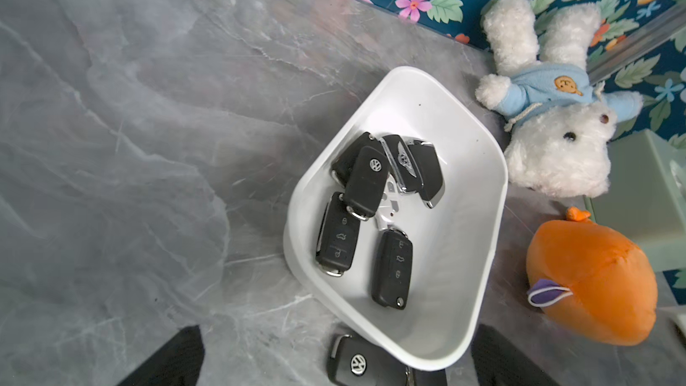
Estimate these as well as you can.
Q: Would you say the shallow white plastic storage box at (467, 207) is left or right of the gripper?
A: right
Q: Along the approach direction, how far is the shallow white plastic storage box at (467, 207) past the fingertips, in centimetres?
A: about 20.2 cm
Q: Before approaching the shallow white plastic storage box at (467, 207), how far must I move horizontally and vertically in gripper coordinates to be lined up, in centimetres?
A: right by 13.7 cm, down by 7.7 cm
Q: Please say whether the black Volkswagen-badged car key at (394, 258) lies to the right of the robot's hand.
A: yes
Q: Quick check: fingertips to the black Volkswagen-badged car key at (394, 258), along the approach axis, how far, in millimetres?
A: about 137 mm
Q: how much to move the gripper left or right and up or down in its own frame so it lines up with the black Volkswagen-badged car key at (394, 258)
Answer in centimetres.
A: right by 4.7 cm, down by 8.7 cm
